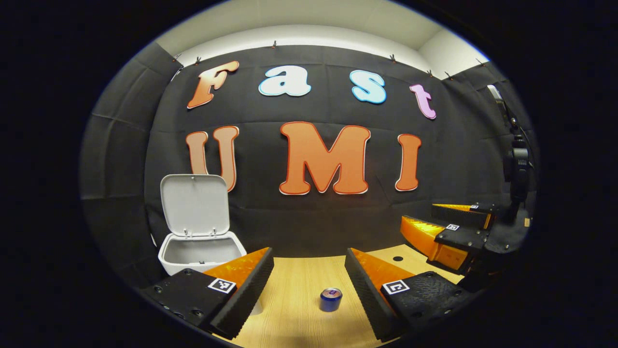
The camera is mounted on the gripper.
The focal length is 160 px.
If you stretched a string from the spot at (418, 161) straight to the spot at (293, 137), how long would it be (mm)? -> About 632 millimetres
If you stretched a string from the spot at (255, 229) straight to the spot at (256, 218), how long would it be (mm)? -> About 66 millimetres
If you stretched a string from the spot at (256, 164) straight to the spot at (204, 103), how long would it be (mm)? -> About 508 millimetres
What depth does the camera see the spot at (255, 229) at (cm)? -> About 64.6 centimetres
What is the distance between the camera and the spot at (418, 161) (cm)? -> About 64.0 centimetres
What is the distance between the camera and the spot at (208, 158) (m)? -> About 0.609 metres
